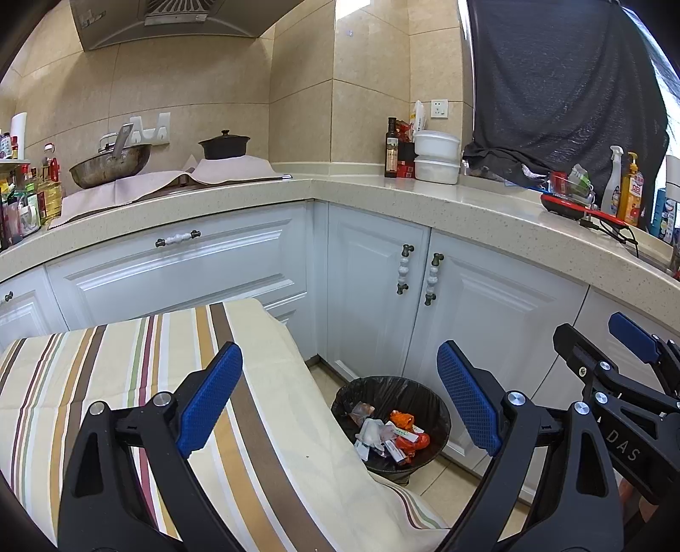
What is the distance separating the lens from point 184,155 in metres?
0.914

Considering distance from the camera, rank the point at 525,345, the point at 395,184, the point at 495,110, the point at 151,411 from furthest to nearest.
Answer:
the point at 495,110
the point at 395,184
the point at 525,345
the point at 151,411

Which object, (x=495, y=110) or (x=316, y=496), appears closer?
(x=316, y=496)

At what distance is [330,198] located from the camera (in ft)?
2.309

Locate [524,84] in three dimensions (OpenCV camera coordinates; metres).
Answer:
(0.735, -0.761, 0.640)

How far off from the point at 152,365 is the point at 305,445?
0.919 ft

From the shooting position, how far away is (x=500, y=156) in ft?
2.508

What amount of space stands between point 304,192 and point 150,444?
750mm

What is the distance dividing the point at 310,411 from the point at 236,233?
52.7cm

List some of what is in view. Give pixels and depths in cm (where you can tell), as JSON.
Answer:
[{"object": "black pot", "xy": [223, 145], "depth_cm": 75.9}, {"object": "striped cloth", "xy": [128, 365], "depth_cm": 31.0}, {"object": "wok", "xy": [110, 165]}, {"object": "black-lined trash bin", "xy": [434, 408], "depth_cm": 55.7}]

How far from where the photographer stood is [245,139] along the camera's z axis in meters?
0.809

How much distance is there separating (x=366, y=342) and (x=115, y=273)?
2.415 ft

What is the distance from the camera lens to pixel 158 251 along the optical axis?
530 millimetres

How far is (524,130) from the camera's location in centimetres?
72.0

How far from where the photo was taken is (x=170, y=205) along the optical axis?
49.9 cm

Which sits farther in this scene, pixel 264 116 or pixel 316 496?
pixel 264 116

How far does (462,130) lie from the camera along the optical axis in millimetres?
874

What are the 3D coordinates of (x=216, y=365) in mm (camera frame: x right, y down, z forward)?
(-51, 37, 95)
